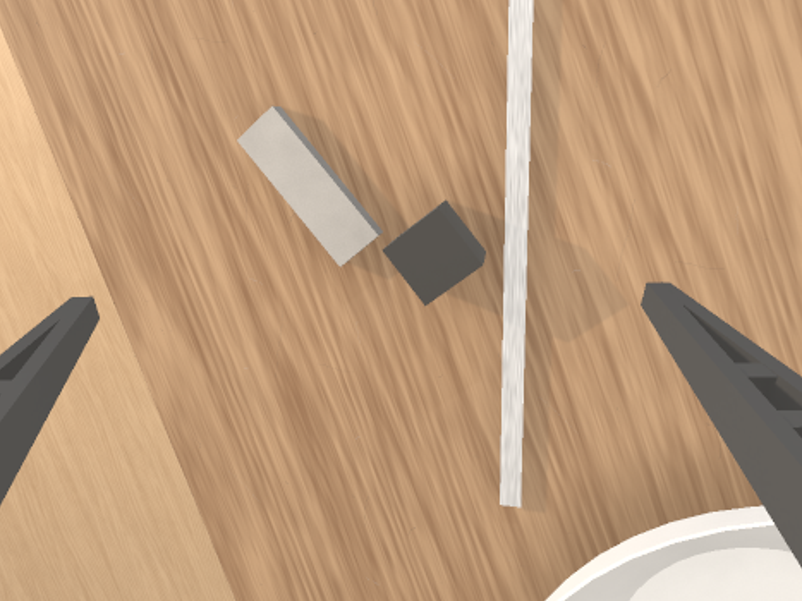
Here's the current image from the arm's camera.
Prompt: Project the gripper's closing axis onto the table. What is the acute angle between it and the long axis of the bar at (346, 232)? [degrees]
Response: 51 deg

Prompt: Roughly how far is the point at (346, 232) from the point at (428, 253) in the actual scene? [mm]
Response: 46mm

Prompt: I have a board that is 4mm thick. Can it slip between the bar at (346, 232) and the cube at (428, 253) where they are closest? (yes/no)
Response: Yes

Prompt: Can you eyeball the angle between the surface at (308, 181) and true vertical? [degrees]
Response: 90 deg

